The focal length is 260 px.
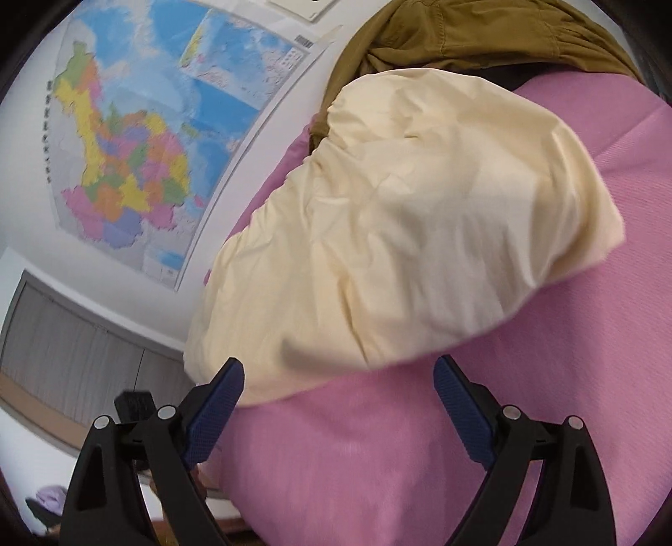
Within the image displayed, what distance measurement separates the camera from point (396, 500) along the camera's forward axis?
0.096 meters

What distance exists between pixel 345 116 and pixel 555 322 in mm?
192

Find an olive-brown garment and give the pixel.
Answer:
[482,38]

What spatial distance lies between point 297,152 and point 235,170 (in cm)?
14.9

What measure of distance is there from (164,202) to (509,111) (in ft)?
2.149

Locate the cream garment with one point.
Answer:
[399, 234]

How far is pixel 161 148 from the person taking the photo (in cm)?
36.3

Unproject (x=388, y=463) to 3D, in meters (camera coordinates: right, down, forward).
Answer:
(0.027, 0.093, 0.113)

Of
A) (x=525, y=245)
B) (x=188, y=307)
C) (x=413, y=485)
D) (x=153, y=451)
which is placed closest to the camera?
(x=153, y=451)

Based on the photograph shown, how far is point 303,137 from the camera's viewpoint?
0.353m

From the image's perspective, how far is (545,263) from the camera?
7.0 centimetres

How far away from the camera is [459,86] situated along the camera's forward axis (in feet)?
0.345

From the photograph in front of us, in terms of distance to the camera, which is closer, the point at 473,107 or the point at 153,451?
the point at 153,451

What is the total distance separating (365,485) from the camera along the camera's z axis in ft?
0.379

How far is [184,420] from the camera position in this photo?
0.209 feet

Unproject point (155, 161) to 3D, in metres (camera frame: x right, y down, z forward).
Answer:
(-0.382, -0.268, 0.386)

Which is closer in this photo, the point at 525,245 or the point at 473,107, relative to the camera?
the point at 525,245

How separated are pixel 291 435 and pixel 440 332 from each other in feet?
0.517

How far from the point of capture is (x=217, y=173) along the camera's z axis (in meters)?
0.433

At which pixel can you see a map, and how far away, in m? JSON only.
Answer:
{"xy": [147, 125], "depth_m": 0.312}
